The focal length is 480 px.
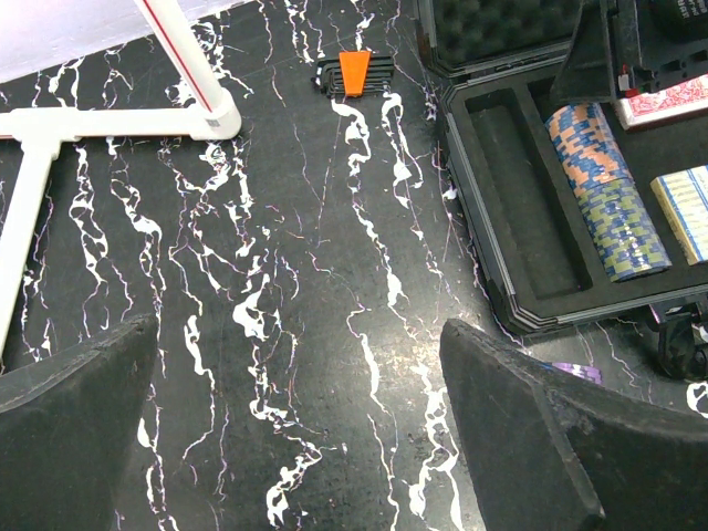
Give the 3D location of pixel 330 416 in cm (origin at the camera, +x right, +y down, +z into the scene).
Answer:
(-1.9, 12.0, 37.9)

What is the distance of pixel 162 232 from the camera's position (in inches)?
17.21

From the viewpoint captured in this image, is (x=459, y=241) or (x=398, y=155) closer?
(x=459, y=241)

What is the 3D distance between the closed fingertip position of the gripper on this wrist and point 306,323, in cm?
25.8

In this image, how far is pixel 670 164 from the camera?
371 mm

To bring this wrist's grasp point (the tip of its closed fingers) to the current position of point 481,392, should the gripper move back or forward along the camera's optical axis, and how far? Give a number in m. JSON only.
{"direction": "back", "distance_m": 0.029}

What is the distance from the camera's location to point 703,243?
13.46 inches

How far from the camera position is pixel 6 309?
0.406m

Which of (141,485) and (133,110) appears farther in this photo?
(133,110)

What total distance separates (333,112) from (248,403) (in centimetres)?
28.2

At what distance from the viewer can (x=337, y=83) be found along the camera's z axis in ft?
1.540

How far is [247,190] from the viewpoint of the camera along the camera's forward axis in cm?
44.5

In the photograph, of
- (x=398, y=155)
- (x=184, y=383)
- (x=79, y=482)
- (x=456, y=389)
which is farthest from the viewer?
(x=398, y=155)

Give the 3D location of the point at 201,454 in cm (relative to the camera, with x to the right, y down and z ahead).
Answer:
(-12.3, 15.3, 37.4)

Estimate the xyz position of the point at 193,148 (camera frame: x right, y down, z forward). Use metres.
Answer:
(-0.160, -0.116, 0.464)

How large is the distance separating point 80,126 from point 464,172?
372 mm

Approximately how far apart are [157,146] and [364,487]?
37.0 centimetres

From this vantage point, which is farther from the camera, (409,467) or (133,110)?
(133,110)

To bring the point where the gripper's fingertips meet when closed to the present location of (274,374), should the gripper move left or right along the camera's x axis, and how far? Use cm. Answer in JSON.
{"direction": "left", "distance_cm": 4.8}

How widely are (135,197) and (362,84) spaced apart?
0.246m

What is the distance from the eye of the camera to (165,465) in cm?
37.3

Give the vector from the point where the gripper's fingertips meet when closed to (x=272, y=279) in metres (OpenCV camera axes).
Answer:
(-0.054, -0.007, 0.269)

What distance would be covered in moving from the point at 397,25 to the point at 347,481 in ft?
1.413

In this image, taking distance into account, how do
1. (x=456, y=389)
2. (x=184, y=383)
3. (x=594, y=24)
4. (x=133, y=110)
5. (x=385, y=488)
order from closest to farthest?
(x=456, y=389)
(x=594, y=24)
(x=385, y=488)
(x=184, y=383)
(x=133, y=110)

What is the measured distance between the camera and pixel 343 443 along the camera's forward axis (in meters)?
0.372

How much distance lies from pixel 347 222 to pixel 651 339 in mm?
253

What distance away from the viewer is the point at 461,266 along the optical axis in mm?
411
